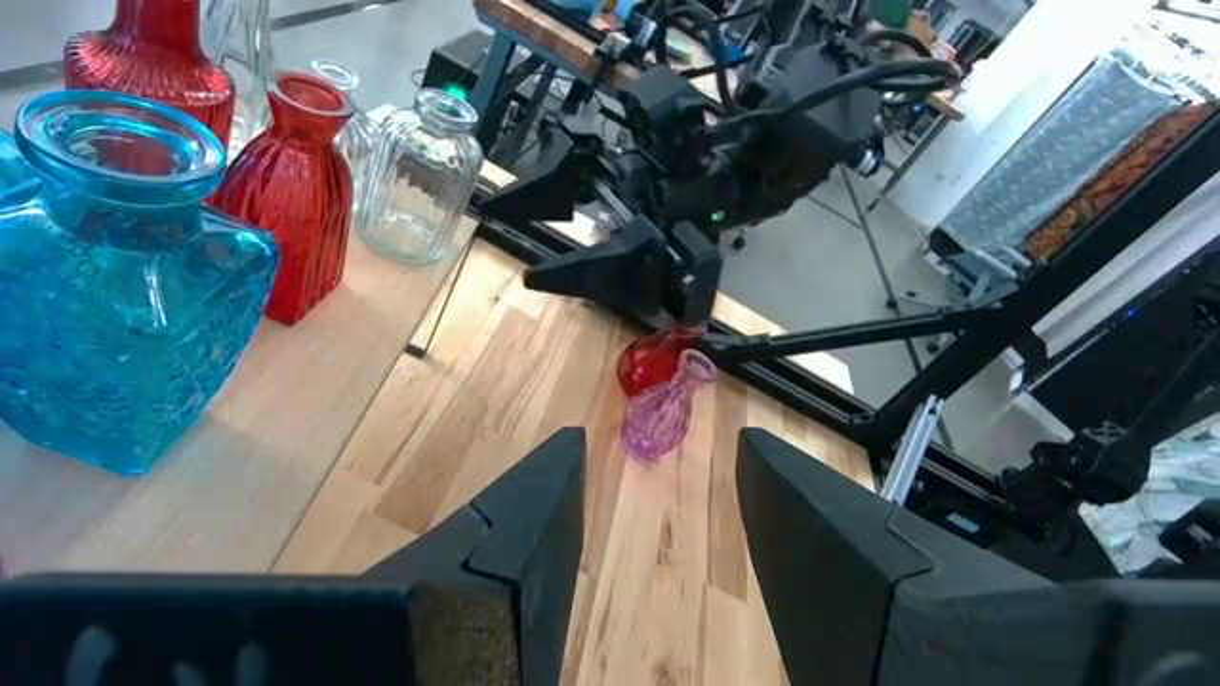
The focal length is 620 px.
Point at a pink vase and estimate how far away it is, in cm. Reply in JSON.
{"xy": [662, 406], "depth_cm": 55.7}
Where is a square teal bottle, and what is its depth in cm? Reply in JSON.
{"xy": [138, 275], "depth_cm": 18.0}
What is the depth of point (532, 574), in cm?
6.5
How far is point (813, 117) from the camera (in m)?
0.340
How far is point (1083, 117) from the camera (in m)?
4.211
